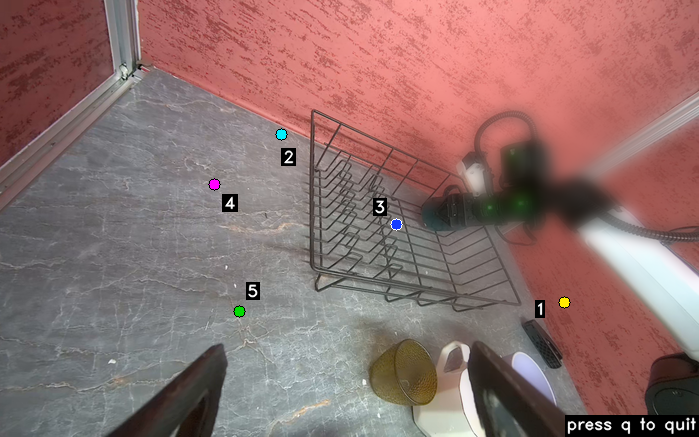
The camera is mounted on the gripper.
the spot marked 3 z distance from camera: 0.620 m.
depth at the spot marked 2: 0.587 m.
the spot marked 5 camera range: 0.338 m.
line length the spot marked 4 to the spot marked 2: 0.221 m.
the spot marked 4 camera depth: 0.424 m.
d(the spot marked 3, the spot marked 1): 0.595 m.
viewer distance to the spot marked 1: 0.745 m.
